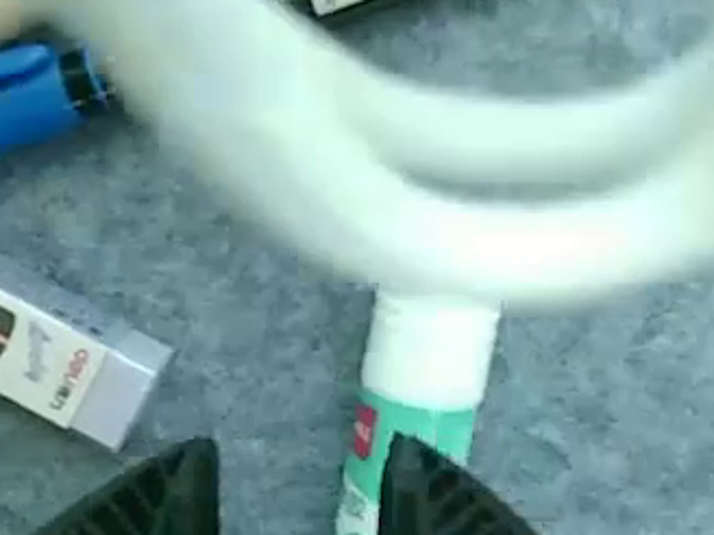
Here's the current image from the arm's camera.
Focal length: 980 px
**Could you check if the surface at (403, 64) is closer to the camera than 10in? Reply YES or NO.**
YES

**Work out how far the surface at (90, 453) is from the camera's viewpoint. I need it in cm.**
17.4cm

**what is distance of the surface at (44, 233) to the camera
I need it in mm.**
166mm

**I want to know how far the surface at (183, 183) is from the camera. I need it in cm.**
16.4cm

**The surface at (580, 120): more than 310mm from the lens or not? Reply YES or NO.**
NO

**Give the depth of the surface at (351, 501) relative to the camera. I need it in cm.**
16.0cm

